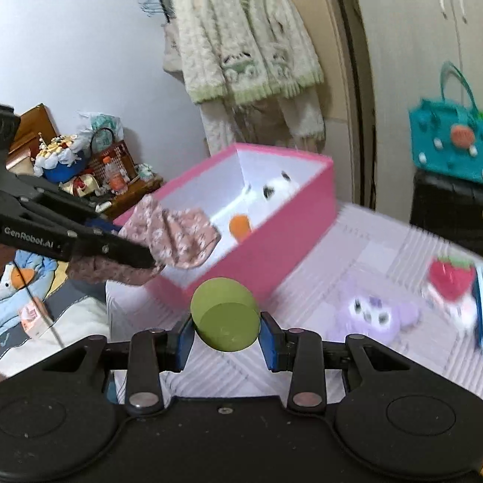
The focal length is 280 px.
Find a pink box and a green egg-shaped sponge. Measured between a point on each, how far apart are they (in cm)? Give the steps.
Pink box: pixel (225, 185), depth ≈ 49.3 cm
Green egg-shaped sponge: pixel (225, 312), depth ≈ 13.8 cm
Gap in the image plane ≈ 15.7 cm
Depth gap = 49.3 - 13.8 = 35.5 cm
Total distance = √(gap in the image plane² + depth gap²) = √(15.7² + 35.5²) = 38.8 cm
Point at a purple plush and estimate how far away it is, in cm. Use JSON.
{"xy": [366, 314], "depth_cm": 24.4}
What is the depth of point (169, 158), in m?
1.450
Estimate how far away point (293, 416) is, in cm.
5.4
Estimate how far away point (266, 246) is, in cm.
30.0
